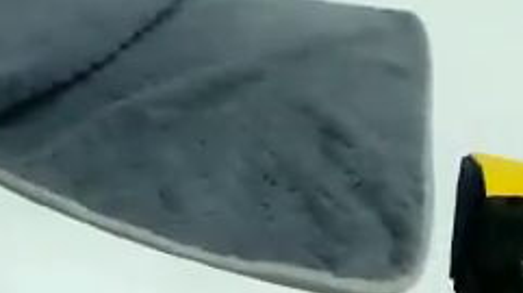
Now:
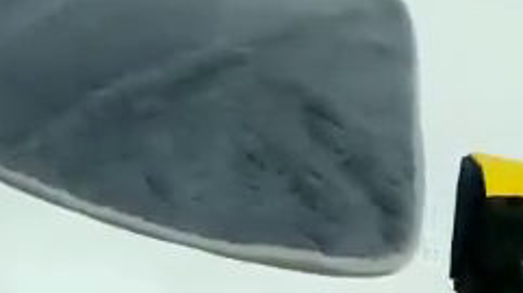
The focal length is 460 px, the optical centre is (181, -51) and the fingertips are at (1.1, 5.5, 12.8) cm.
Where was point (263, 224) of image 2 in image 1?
[272, 242]
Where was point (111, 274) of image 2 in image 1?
[118, 285]
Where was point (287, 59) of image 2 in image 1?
[303, 77]
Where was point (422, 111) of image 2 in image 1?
[433, 134]
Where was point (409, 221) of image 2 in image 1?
[417, 244]
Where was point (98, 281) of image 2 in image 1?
[105, 291]
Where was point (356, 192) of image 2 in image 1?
[366, 213]
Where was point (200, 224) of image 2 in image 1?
[209, 239]
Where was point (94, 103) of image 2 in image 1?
[109, 113]
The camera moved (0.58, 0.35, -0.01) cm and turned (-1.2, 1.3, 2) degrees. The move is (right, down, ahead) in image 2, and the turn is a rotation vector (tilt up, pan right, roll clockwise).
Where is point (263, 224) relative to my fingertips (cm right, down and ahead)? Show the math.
Same point in image 1: (272, 242)
Lens distortion: too large to triangulate
Estimated depth ~ 19.6 cm
Right of the camera ~ 4.1 cm
Down from the camera ~ 13.6 cm
Offset = (right, down, depth) - fingertips = (4.1, 13.6, 19.6) - (1.1, 5.5, 12.8) = (3.0, 8.1, 6.8) cm
Between the fingers? no
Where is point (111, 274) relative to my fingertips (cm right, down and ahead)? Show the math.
Same point in image 1: (118, 285)
Lens distortion: too large to triangulate
Estimated depth ~ 17.2 cm
Right of the camera ~ -3.2 cm
Down from the camera ~ 15.0 cm
Offset = (right, down, depth) - fingertips = (-3.2, 15.0, 17.2) - (1.1, 5.5, 12.8) = (-4.3, 9.5, 4.4) cm
Between the fingers? no
